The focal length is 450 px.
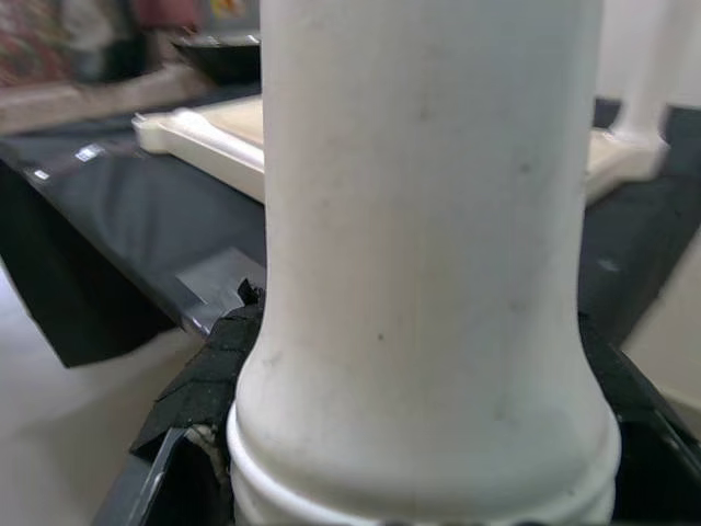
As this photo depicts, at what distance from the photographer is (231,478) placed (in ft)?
0.202

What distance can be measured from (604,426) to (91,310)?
40.70 inches

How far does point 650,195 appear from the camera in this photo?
45.5cm

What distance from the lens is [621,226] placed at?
15.97 inches

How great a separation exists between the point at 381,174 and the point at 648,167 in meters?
0.537

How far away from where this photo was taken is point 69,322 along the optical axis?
905mm

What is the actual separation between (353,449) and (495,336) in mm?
23

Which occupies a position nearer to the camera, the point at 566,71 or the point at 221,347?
the point at 566,71

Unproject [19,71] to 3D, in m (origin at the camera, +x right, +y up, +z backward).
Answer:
(-0.742, 0.421, -0.973)

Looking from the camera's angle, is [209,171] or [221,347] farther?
[209,171]

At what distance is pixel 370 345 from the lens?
5.7 centimetres

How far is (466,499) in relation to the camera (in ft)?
0.181

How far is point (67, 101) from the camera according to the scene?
1.018 meters

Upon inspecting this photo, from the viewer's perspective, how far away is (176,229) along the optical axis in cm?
42.7

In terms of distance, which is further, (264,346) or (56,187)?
(56,187)

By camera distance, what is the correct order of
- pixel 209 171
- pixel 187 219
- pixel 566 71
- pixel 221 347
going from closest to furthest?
pixel 566 71 < pixel 221 347 < pixel 187 219 < pixel 209 171

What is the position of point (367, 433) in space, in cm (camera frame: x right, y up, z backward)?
(0.1, -2.2, -5.6)

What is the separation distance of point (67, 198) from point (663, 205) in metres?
0.633

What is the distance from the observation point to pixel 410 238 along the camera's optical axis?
55 millimetres

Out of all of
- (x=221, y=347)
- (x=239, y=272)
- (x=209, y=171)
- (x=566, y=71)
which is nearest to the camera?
(x=566, y=71)

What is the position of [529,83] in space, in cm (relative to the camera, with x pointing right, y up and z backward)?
(2.1, 2.1, -5.3)

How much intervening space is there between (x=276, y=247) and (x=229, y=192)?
1.511 feet
